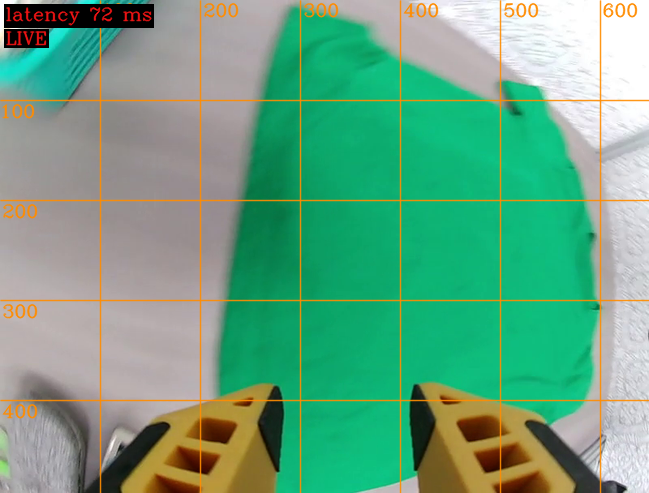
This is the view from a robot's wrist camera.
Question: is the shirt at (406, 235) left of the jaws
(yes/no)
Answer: no

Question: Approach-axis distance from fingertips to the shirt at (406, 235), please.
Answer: roughly 21.2 cm

